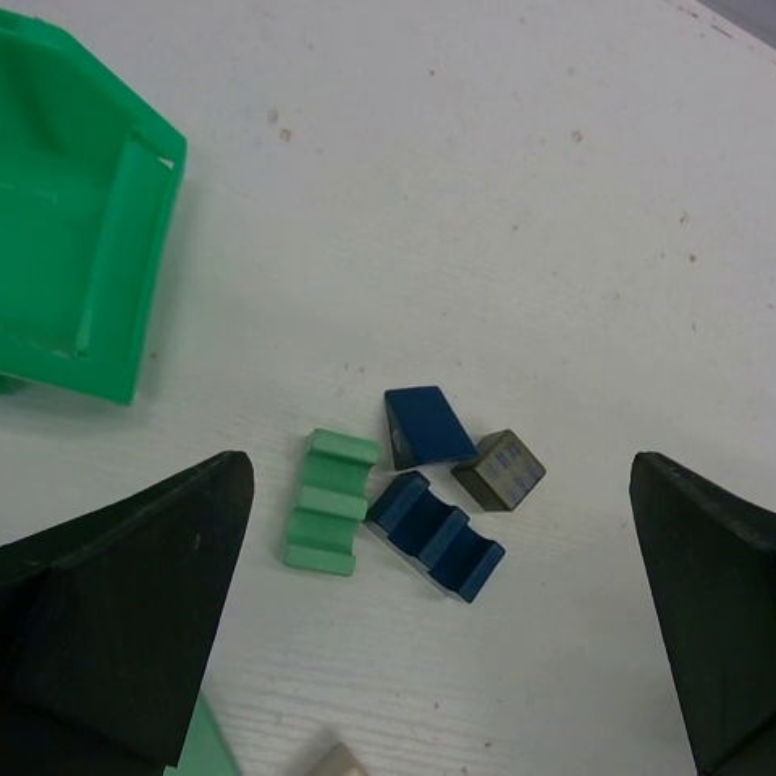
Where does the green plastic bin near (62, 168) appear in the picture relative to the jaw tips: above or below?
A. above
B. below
A
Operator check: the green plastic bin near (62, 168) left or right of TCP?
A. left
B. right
A
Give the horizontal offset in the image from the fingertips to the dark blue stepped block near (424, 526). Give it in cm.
1.2 cm left
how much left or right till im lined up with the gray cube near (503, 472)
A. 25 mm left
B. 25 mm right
B
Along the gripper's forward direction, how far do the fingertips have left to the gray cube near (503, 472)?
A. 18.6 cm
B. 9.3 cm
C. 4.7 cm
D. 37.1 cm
B
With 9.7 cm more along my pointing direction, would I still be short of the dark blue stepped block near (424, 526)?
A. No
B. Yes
A
